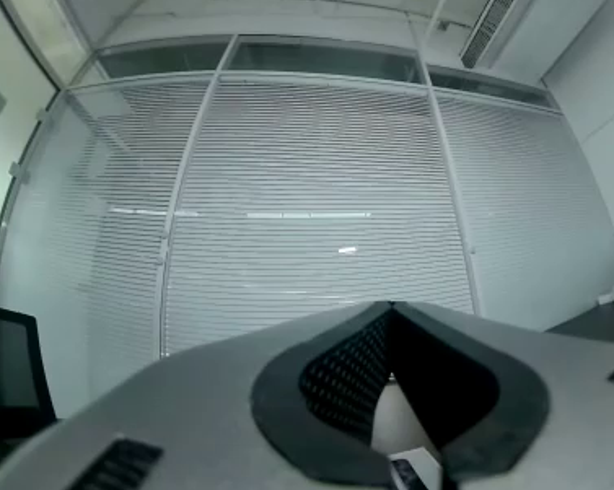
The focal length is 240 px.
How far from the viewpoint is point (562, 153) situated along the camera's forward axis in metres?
0.99

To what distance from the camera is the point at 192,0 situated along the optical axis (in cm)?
147.6

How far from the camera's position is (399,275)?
0.96 m

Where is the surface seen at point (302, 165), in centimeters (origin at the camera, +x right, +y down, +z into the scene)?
(-3.3, -35.3, 109.0)

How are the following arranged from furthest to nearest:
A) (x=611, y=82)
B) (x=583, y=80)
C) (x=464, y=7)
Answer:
(x=464, y=7) → (x=583, y=80) → (x=611, y=82)

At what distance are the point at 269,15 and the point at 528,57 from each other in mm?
2037

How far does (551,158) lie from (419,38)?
1346mm

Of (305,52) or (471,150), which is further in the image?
(305,52)

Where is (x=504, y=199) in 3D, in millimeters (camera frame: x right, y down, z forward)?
(996, -191, 979)

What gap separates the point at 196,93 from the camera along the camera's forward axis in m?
1.22

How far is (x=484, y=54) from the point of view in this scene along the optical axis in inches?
42.31

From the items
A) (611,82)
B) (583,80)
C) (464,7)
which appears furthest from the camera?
(464,7)

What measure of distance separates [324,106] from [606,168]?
1.98 metres

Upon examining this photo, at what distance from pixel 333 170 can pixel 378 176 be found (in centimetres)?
21.4

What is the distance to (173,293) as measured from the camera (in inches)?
39.39

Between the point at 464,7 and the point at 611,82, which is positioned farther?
the point at 464,7

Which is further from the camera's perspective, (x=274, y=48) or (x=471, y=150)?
(x=274, y=48)

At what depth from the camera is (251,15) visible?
1.38m

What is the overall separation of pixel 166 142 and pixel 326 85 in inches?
35.02

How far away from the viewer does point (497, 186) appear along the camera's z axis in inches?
39.25

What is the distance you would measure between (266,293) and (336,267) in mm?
281

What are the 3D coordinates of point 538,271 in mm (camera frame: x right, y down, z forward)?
(1099, 205, 888)

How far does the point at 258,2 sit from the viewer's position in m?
1.43
